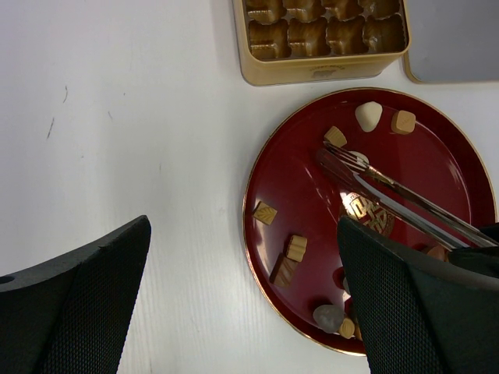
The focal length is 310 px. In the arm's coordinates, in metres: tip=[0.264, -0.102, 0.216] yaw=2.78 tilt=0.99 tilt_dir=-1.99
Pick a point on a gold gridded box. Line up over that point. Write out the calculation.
Gold gridded box: pixel (293, 40)
Spot straight below the gripper: (227, 223)
Gap right in the image ~ 0.074 m
Gap up in the image ~ 0.212 m
Image right, in the arm's axes = (cos(yaw), sin(yaw)) = (cos(2.78), sin(2.78)) = (-0.935, 0.354)
Image up, in the arm's axes = (-sin(yaw), cos(yaw)) = (-0.354, -0.935)
Move = gap right * image right + gap up * image up = 0.074 * (-0.935, 0.354) + 0.212 * (-0.354, -0.935) = (-0.144, -0.172) m
New position = tip + move = (0.264, -0.102) + (-0.144, -0.172) = (0.120, -0.274) m
Length of the move = sqrt((-0.144)**2 + (-0.172)**2) = 0.224 m
Lined up already (within 0.02 m)? 0.224 >= 0.02, so no
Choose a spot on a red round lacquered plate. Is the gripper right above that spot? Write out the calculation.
Red round lacquered plate: pixel (433, 160)
Spot straight below the gripper: (227, 223)
Gap right in the image ~ 0.255 m
Gap up in the image ~ 0.079 m
Image right, in the arm's axes = (cos(yaw), sin(yaw)) = (cos(2.78), sin(2.78)) = (-0.935, 0.354)
Image up, in the arm's axes = (-sin(yaw), cos(yaw)) = (-0.354, -0.935)
Move = gap right * image right + gap up * image up = 0.255 * (-0.935, 0.354) + 0.079 * (-0.354, -0.935) = (-0.266, 0.016) m
New position = tip + move = (0.264, -0.102) + (-0.266, 0.016) = (-0.002, -0.086) m
Length of the move = sqrt((-0.266)**2 + 0.016**2) = 0.266 m
Lined up (within 0.02 m)? 0.266 >= 0.02, so no
